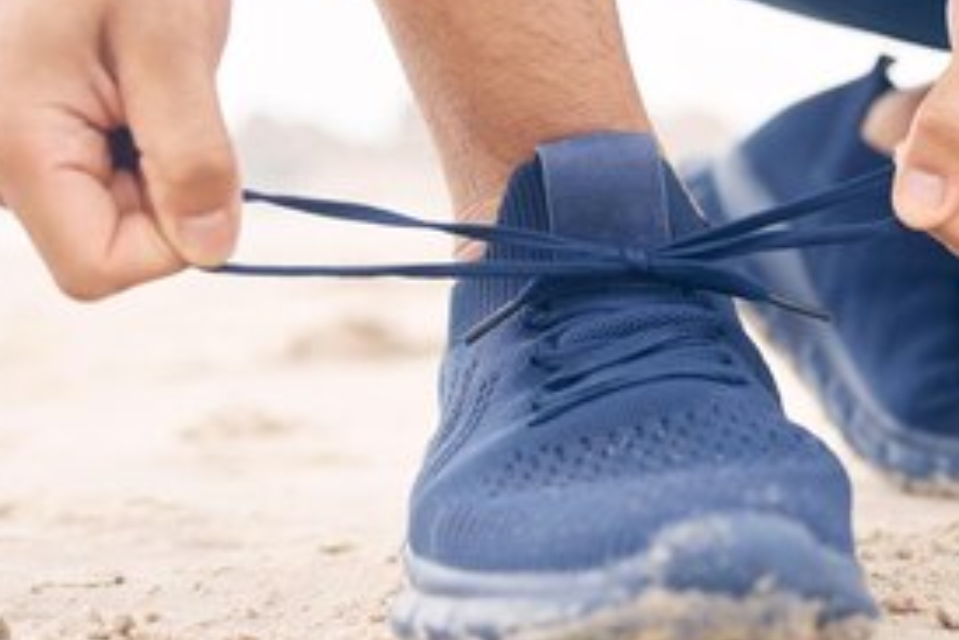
Euclidean distance the navy blue running shoe at pixel 614,442 to the shoe's rubber sole at pixel 649,606 (inches)	2.5
the navy blue running shoe at pixel 614,442 depth (from camera) (inches)	26.6
nearer to lens (the spot at pixel 845,323 / the spot at pixel 796,568)	spot at pixel 796,568
depth to the mesh shoe upper at pixel 603,389 (inches)	27.2
